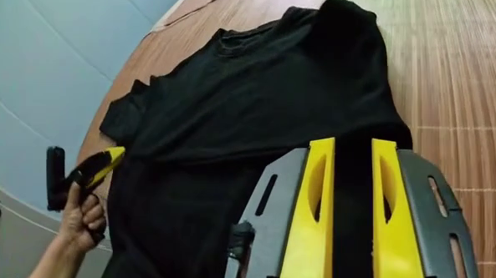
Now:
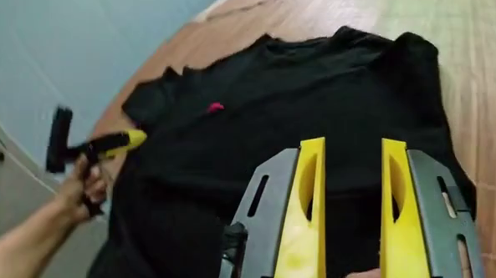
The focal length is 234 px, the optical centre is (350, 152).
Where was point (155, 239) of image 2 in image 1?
[152, 236]
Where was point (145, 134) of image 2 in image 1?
[125, 149]
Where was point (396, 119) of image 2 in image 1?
[344, 86]
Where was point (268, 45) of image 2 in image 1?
[223, 39]
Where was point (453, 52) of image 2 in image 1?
[394, 13]
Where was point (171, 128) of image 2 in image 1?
[147, 136]
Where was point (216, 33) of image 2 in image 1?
[176, 38]
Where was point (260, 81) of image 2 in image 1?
[221, 74]
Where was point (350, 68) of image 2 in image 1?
[299, 46]
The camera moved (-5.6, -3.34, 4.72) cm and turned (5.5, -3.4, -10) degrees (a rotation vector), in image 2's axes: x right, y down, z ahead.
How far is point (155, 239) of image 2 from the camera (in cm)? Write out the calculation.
In image 1: (152, 236)
Lens distortion: too large to triangulate
Estimated depth ~ 41.1 cm
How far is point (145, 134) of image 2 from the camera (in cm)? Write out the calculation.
In image 1: (125, 149)
Lens distortion: too large to triangulate
Estimated depth ~ 65.3 cm
